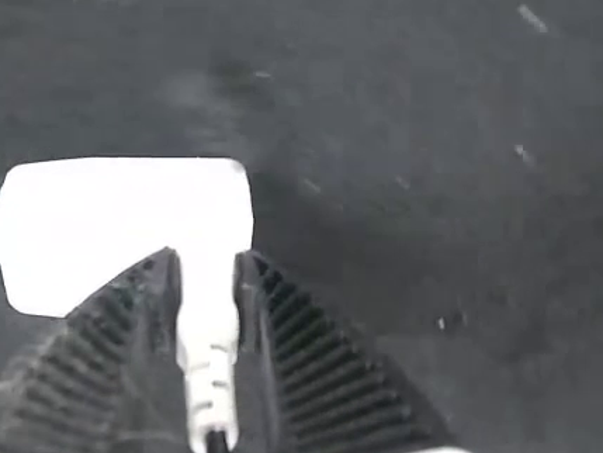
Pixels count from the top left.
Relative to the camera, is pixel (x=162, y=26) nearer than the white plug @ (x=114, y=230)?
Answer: Yes
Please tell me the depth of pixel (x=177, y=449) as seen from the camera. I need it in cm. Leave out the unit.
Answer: 17.2
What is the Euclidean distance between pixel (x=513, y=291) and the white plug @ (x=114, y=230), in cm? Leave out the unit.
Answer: 8.6
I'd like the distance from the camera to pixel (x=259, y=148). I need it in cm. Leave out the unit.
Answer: 12.3
